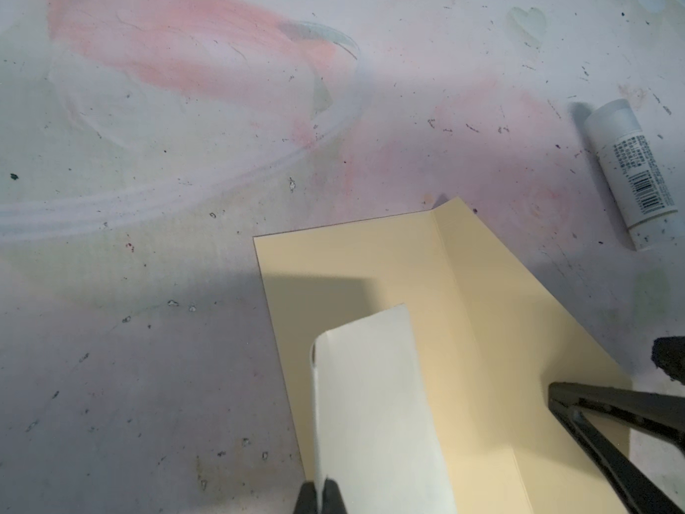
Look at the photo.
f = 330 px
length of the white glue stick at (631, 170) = 9.7 cm
